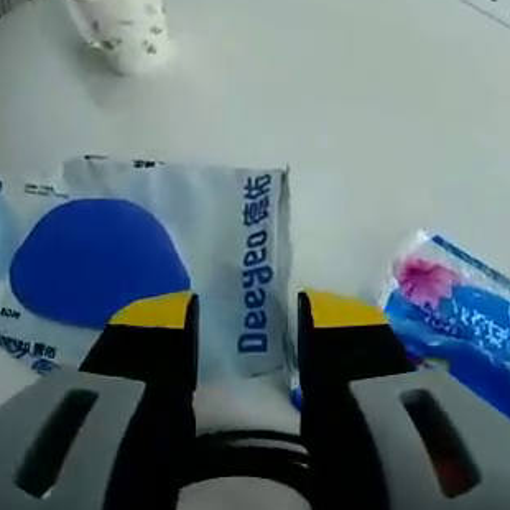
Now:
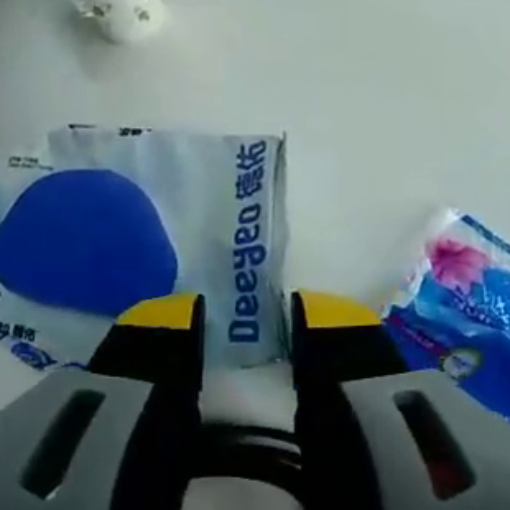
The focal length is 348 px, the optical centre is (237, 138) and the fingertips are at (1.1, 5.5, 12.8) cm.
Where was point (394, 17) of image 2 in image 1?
[388, 48]
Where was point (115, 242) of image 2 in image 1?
[132, 266]
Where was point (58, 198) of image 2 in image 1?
[74, 225]
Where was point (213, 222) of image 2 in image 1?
[223, 249]
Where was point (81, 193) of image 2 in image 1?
[96, 220]
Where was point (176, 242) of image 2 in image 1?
[189, 266]
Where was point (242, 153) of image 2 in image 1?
[249, 185]
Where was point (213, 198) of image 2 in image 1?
[223, 226]
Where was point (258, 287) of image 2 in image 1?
[266, 303]
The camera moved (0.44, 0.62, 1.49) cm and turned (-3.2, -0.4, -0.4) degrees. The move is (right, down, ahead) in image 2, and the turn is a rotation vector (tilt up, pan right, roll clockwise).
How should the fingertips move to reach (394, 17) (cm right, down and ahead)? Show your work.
Same point in image 1: (388, 48)
Lens distortion: too large to triangulate
Estimated depth ≈ 22.4 cm
Right of the camera ≈ 11.4 cm
Down from the camera ≈ -8.8 cm
From the fingertips = (right, down, depth) − fingertips = (11.4, -8.8, 22.4) − (1.1, 5.5, 12.8) = (10.3, -14.3, 9.6) cm
Between the fingers? no
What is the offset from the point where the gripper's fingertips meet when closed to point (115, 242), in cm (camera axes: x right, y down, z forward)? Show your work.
Same point in image 1: (132, 266)
Lens distortion: significant, but it mostly cancels in the depth
Without the rotation = (132, 266) rotated by (3.2, 0.4, 0.4) degrees = (136, 243)
Shift in x = 136 − 115 = 21 px
Pixels from centre = 136 − 237 = -101 px
Depth = (focal length × move right − pixels from centre × move ahead) ÷ shift = (348 × 0.44 − (-101) × 1.49) ÷ 21 = (153.12 − (-150.49)) ÷ 21 = 303.61 ÷ 21 = 14.5 cm
Right of the camera ≈ -5.4 cm
Down from the camera ≈ 4.7 cm
From the fingertips = (right, down, depth) − fingertips = (-5.4, 4.7, 14.5) − (1.1, 5.5, 12.8) = (-6.5, -0.8, 1.7) cm
Between the fingers? no
